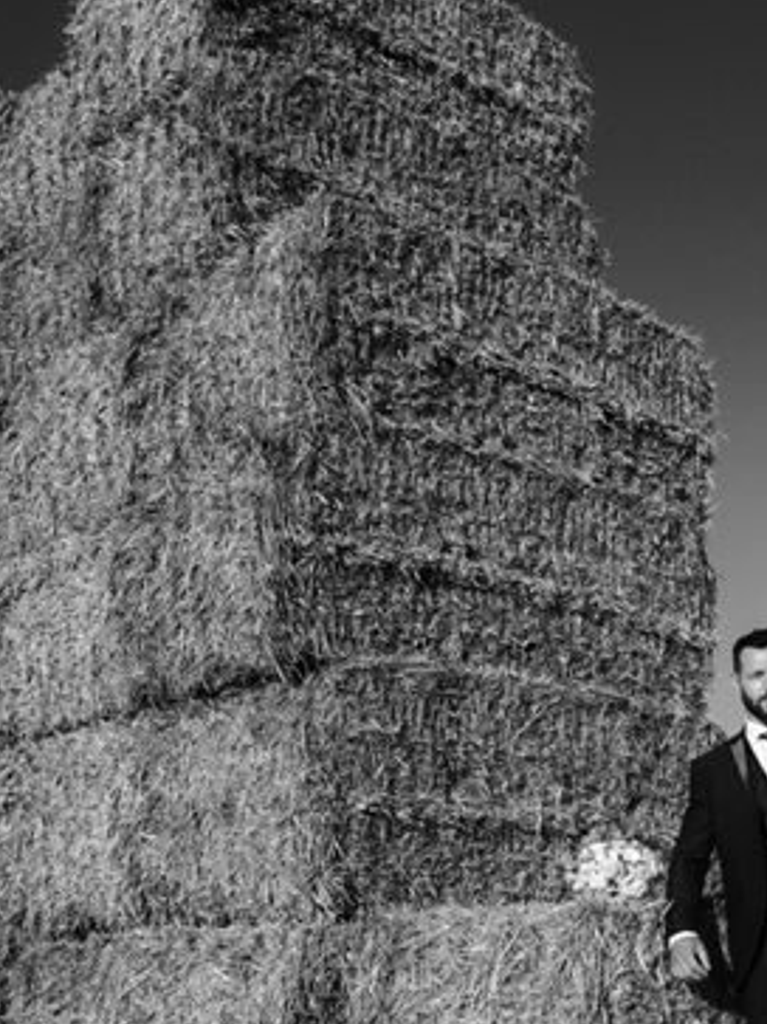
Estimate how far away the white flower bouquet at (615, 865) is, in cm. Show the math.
Edge pixels: (567, 868), (665, 868)
True size: about 39.8 cm
Size in the image = 665 - 567 = 98 px
Focal length: about 1500 px
Depth = focal length * true size / size in the image = 1500 * 39.8 / 98 = 609.2 cm
